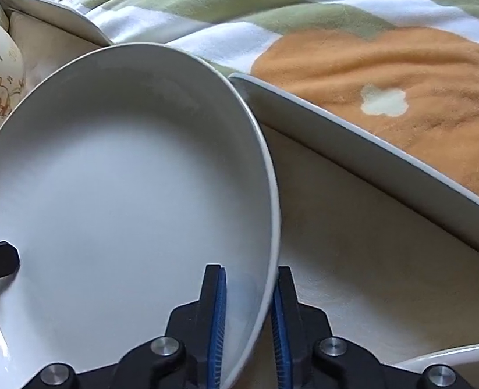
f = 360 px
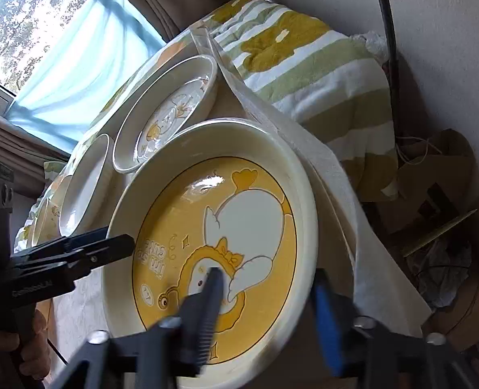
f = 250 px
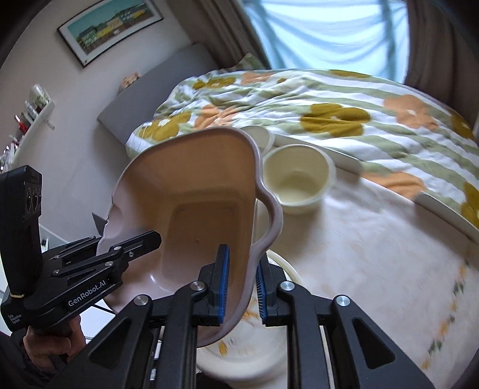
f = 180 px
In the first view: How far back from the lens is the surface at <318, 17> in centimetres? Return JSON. {"result_cm": 36.8}
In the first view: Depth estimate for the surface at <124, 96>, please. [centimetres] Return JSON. {"result_cm": 15.9}
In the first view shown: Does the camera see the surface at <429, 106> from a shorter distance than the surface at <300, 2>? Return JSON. {"result": true}
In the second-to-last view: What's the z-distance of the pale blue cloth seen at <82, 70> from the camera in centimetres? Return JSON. {"result_cm": 121.4}
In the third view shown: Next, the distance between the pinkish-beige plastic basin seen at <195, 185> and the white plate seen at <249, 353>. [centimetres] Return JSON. {"result_cm": 20.9}
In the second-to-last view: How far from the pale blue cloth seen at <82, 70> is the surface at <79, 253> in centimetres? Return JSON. {"result_cm": 164.6}
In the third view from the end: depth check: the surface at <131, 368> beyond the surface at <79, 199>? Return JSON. {"result": false}
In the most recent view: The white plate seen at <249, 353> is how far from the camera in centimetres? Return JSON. {"result_cm": 17.1}
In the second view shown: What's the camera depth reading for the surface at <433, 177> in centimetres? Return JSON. {"result_cm": 54.4}
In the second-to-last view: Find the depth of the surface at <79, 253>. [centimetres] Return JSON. {"result_cm": 13.6}
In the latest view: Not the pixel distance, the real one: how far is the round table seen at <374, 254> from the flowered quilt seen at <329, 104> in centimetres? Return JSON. {"result_cm": 70.0}
